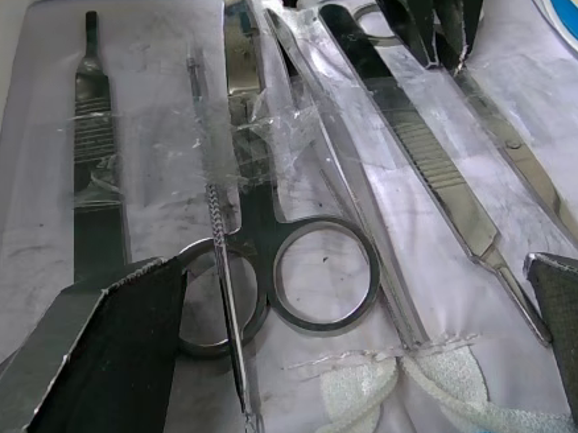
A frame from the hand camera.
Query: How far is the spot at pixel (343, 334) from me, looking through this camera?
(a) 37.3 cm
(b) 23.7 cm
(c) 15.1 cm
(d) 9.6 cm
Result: (d)
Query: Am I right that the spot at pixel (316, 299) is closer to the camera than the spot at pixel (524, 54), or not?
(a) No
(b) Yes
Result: (b)
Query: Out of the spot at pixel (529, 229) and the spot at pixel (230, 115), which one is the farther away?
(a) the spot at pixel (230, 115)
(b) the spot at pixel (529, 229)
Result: (a)
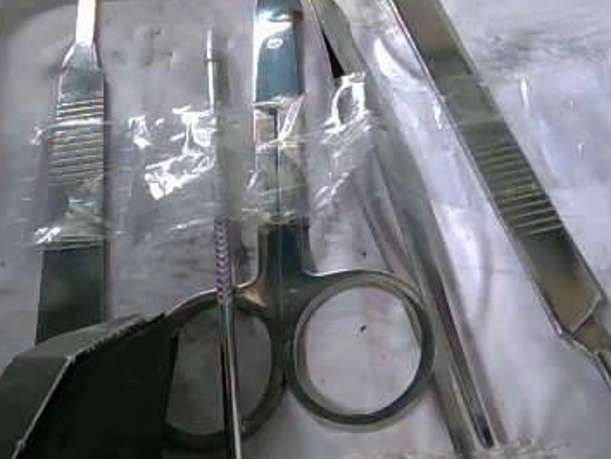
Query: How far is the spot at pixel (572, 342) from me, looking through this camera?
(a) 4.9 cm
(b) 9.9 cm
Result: (b)
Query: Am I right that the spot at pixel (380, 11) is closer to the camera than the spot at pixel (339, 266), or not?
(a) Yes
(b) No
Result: (b)
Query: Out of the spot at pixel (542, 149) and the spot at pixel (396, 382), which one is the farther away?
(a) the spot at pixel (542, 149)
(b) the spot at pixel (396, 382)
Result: (a)
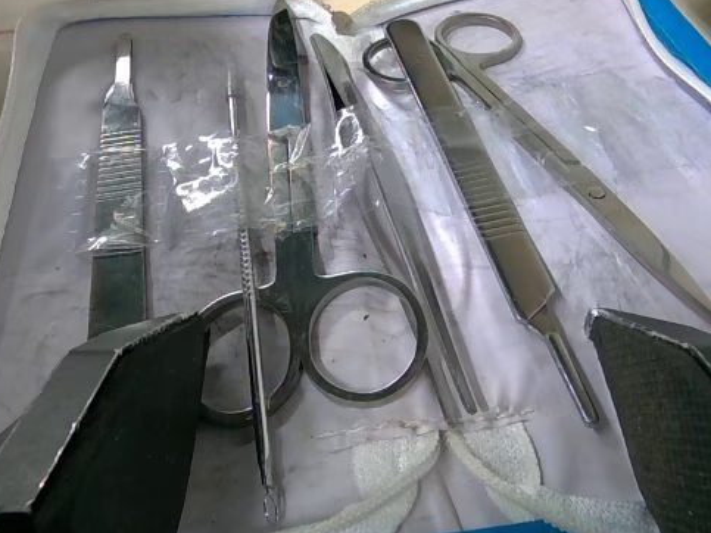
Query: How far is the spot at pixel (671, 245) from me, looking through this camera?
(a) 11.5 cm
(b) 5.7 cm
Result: (a)
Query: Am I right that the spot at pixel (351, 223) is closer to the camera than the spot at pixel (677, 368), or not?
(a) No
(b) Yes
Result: (a)
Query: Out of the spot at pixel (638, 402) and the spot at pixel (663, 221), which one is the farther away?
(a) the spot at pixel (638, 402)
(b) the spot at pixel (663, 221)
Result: (b)
